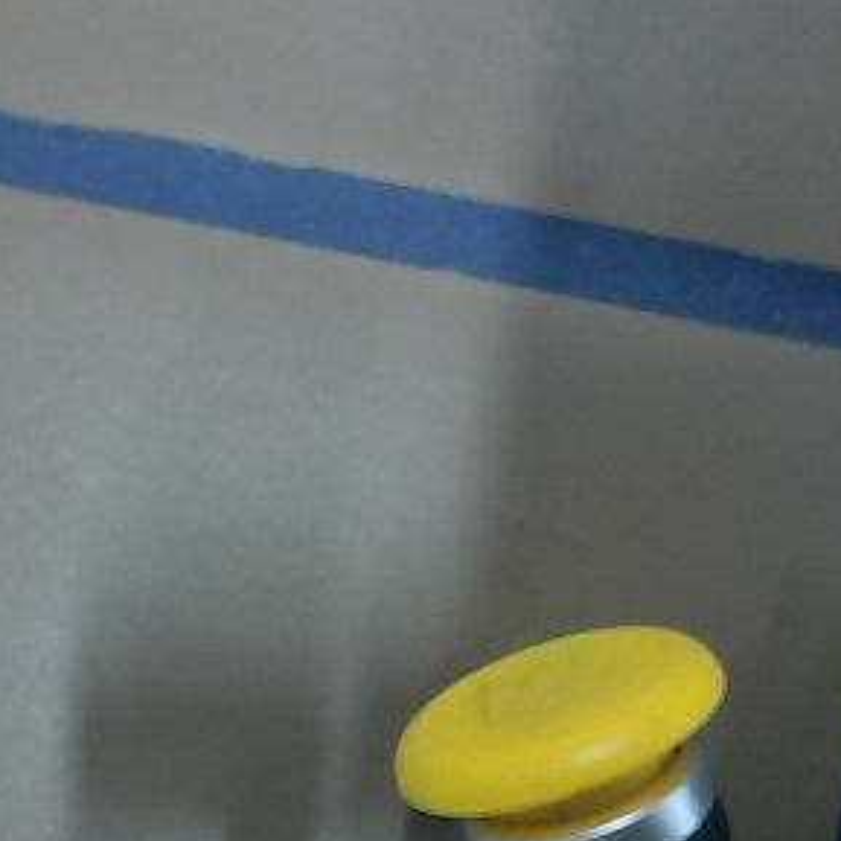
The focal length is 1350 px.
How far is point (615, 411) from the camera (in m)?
0.18
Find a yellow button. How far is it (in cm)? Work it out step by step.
Location: (566, 717)
Endpoints: (395, 778), (716, 663)
Size in the image = sqrt((716 - 395)^2 + (778 - 663)^2) = 341 px
Actual size ≈ 3.8 cm
Distance from the camera = focal length * actual size / size in the image = 1350 * 3.8 / 341 = 15.0 cm
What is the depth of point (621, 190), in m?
0.17
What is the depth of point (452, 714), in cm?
15.3
